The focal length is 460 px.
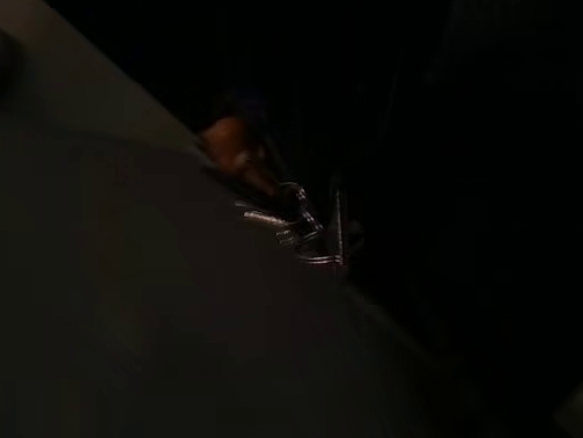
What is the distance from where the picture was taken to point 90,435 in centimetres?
14.3

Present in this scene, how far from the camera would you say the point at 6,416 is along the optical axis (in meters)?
0.140

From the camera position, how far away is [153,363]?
0.148 m

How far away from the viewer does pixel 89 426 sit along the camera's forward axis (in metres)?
0.137
